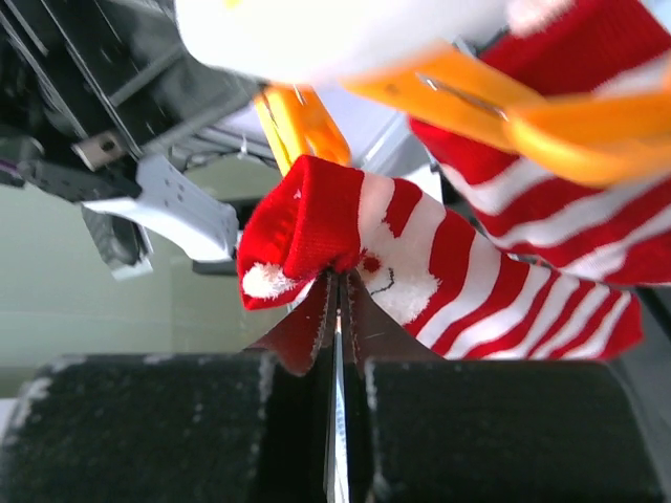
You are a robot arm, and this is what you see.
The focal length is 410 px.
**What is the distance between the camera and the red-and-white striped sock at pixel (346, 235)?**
14.2 cm

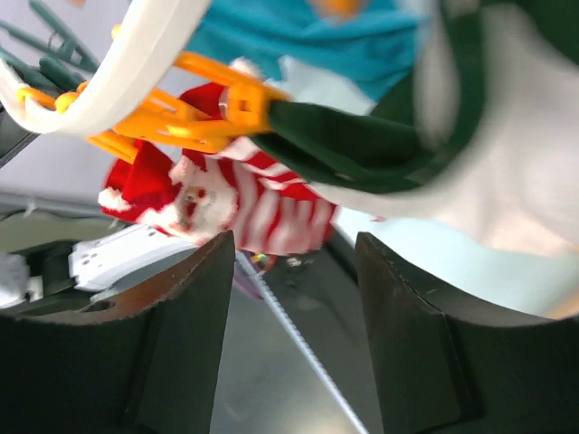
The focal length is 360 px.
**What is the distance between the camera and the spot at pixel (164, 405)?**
8.4 cm

